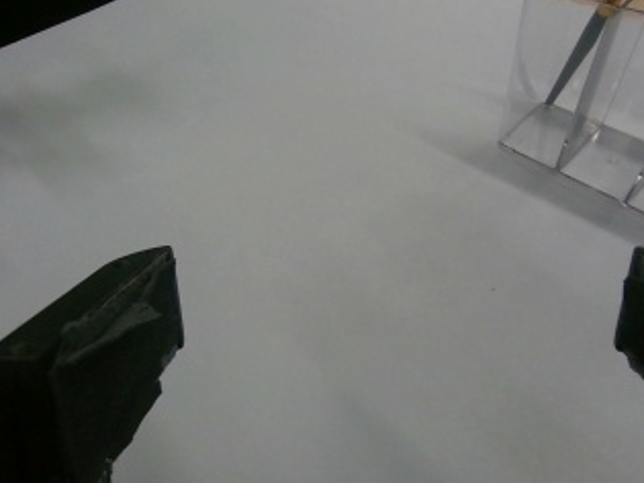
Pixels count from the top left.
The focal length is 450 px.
Find a stick. Give the pixel, then the depth in millimeters.
=> <577, 48>, 200 millimetres
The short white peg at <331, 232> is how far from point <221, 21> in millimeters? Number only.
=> no short white peg in this image
Where in the image do you see the organiser, and how far from the camera (in millimeters)?
=> <638, 127>, 211 millimetres
What depth does the camera see point <381, 383> at in millimeters? Number only.
=> 203
Depth estimate for point <371, 154>, please. In millimeters, please. Number only.
=> 295
